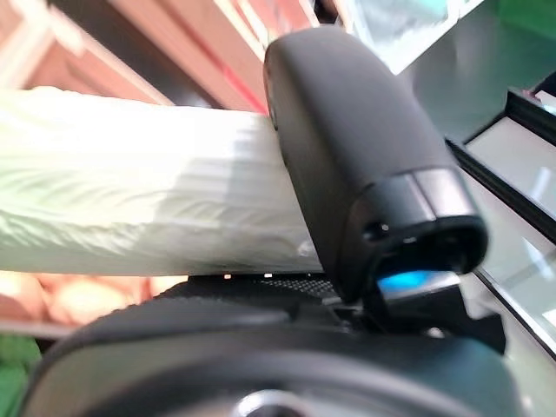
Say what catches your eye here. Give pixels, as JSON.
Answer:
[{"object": "pale cabbage", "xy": [129, 190]}]

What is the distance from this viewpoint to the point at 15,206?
0.280 ft

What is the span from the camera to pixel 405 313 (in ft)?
0.172

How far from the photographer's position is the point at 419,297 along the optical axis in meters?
0.052

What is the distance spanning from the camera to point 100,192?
0.089 m
